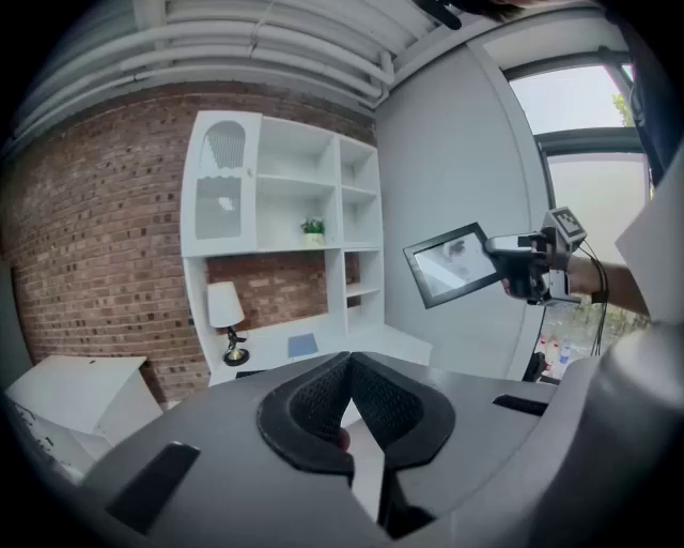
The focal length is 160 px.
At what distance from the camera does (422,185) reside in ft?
3.262

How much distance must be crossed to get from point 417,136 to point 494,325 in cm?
137.0

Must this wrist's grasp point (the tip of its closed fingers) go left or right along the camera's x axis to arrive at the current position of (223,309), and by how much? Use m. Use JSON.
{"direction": "left", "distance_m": 0.530}

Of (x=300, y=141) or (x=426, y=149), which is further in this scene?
(x=426, y=149)

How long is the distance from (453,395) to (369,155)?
1.225m

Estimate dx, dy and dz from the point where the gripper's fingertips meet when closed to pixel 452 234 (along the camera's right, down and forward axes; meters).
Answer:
(0.179, -0.121, 0.142)

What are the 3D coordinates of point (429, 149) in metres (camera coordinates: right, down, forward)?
(0.572, -0.858, 0.887)

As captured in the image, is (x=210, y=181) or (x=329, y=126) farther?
(x=329, y=126)

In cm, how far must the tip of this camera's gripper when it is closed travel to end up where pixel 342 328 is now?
83.4

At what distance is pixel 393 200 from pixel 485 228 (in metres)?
0.723

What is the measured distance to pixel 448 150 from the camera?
785 millimetres

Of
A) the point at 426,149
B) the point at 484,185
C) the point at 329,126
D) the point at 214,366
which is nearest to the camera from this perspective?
the point at 214,366

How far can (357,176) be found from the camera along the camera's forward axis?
1.066 m

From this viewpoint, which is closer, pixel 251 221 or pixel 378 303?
pixel 251 221

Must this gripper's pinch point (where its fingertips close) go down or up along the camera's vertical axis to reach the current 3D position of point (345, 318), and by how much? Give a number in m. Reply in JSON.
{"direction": "down", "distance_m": 0.201}

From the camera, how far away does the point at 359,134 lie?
45.58 inches

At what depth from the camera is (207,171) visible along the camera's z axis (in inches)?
17.98

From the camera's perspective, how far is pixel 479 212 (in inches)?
28.76

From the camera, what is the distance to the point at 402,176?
3.661 feet

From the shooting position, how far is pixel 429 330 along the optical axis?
1.080m

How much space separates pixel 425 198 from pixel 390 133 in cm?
71.7

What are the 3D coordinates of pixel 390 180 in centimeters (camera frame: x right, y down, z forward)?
(36.7, -77.1, 121.2)

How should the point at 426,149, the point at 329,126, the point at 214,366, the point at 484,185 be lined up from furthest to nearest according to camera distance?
the point at 329,126 → the point at 426,149 → the point at 484,185 → the point at 214,366

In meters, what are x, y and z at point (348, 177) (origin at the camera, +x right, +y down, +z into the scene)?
(0.018, -0.702, 1.081)

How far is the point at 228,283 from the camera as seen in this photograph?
64.0 centimetres

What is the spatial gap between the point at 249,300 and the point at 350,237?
78.1 cm

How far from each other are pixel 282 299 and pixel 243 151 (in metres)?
0.825
